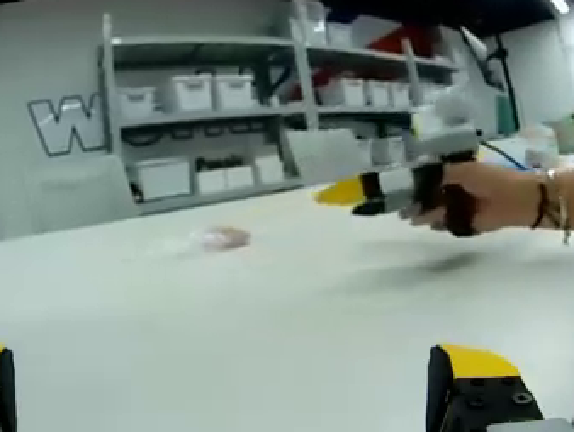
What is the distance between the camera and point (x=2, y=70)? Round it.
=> 2.18 meters, roughly.
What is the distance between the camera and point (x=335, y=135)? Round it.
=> 1.88 meters, roughly.
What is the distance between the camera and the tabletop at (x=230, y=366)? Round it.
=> 0.22 meters, roughly.
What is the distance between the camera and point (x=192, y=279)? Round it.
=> 0.42 meters, roughly.
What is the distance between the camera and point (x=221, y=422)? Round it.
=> 0.16 meters, roughly.
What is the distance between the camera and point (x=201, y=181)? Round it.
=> 2.98 meters, roughly.
